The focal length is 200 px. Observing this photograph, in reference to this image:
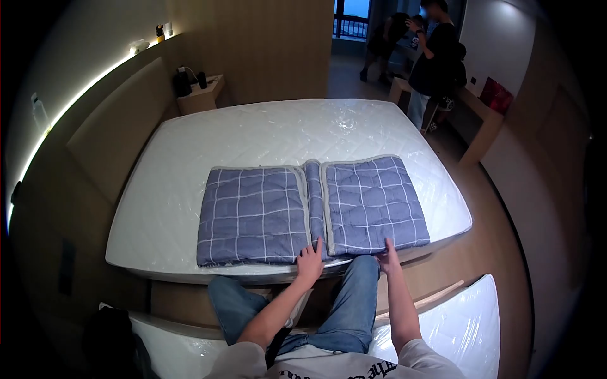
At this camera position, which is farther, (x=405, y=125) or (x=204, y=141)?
(x=405, y=125)

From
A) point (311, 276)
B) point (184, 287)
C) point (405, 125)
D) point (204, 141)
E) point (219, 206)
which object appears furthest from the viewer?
point (405, 125)

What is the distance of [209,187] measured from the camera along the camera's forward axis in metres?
0.730

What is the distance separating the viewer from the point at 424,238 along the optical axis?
1.993 ft

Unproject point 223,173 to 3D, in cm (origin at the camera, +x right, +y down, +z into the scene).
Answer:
(-32.1, -6.1, 74.9)

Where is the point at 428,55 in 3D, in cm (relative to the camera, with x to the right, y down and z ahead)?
(81.0, -85.3, 82.4)

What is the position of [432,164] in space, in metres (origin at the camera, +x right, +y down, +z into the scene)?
(0.745, -0.134, 0.923)

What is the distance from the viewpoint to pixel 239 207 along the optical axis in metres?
0.677

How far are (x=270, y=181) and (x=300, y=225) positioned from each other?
20.5 cm

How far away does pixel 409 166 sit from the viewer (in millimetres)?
894

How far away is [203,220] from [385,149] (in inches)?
37.17

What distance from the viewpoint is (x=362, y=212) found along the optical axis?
0.678 metres

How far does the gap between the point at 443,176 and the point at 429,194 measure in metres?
0.204

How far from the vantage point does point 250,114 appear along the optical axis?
1.141 meters

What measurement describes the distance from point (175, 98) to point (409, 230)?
6.490 ft

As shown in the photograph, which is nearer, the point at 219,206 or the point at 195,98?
the point at 219,206

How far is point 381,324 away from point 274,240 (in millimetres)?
507

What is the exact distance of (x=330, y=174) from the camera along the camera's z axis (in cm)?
77.6

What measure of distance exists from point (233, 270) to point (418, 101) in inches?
60.29

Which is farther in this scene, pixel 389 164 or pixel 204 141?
pixel 204 141

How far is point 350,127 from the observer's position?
106.8 cm

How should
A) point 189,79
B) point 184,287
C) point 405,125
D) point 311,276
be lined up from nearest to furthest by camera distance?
point 311,276
point 184,287
point 405,125
point 189,79

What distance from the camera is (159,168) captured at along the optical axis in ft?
2.816
